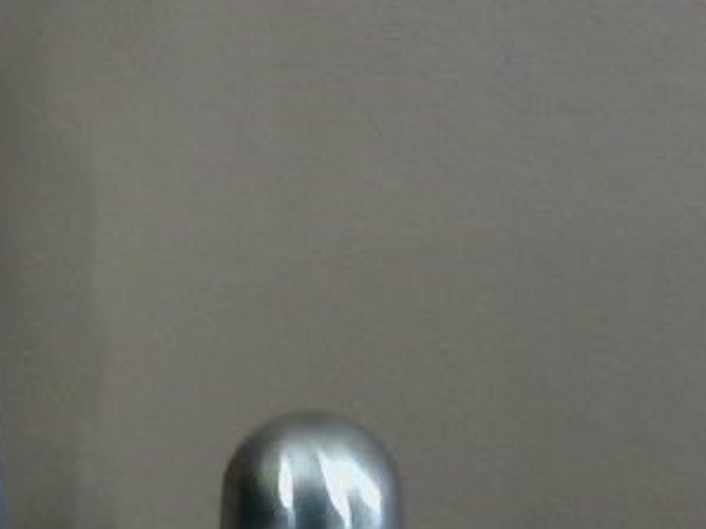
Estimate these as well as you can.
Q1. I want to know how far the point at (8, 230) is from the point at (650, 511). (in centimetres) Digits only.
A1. 13.7

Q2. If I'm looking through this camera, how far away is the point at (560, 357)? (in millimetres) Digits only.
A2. 218

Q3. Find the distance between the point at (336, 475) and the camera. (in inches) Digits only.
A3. 6.5

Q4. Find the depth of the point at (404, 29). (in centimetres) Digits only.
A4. 20.2

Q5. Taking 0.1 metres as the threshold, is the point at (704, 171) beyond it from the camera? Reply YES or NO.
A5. YES

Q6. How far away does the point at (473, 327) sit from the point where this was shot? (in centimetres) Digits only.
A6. 21.6

